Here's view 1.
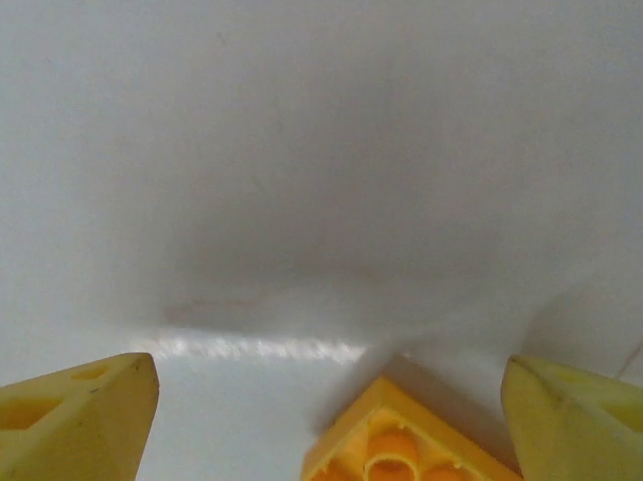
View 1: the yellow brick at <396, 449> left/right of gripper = right
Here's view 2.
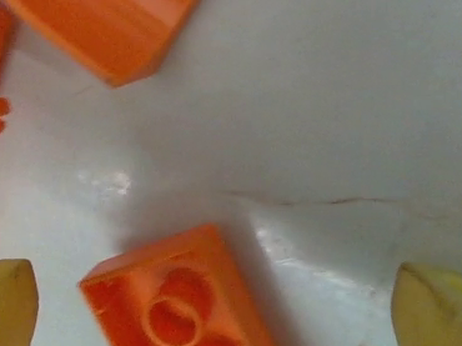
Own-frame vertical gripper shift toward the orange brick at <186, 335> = down
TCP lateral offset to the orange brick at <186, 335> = left 0.006 m
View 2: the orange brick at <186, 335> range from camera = 0.104 m
